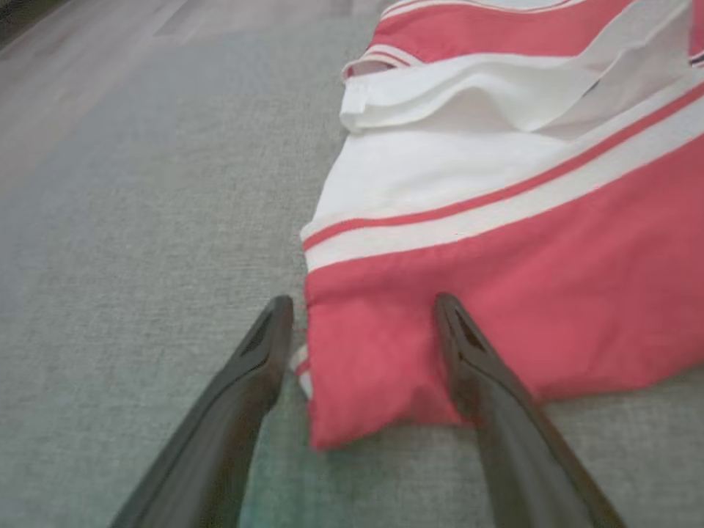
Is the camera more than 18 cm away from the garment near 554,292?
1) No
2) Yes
1
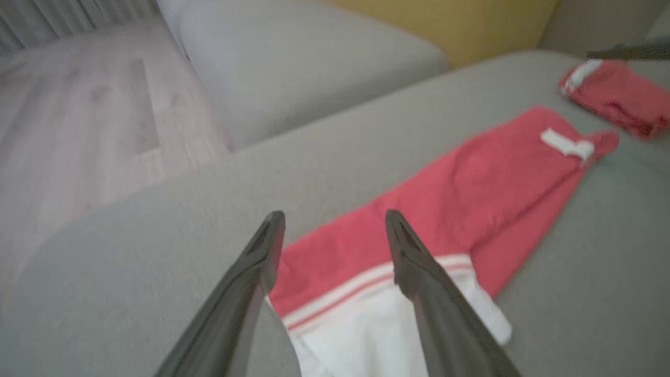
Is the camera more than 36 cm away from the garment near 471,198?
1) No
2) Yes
1
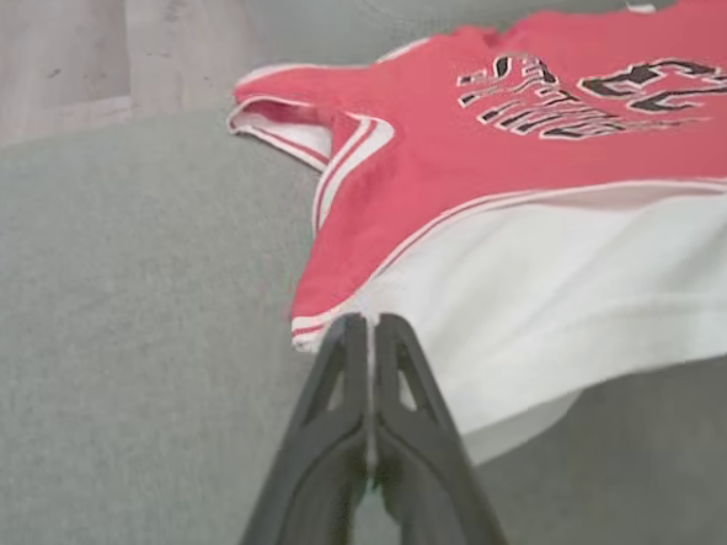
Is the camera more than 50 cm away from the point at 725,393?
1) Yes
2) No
2
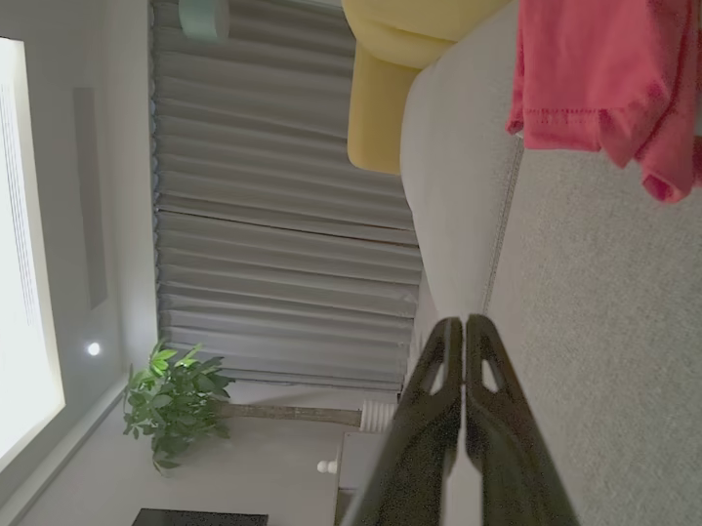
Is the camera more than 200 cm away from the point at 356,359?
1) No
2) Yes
2
